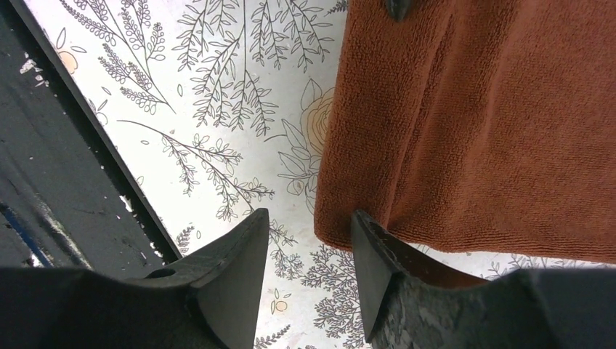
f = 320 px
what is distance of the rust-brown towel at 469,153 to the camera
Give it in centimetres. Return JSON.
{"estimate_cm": 15.1}
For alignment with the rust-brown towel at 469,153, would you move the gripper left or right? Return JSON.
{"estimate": "right"}
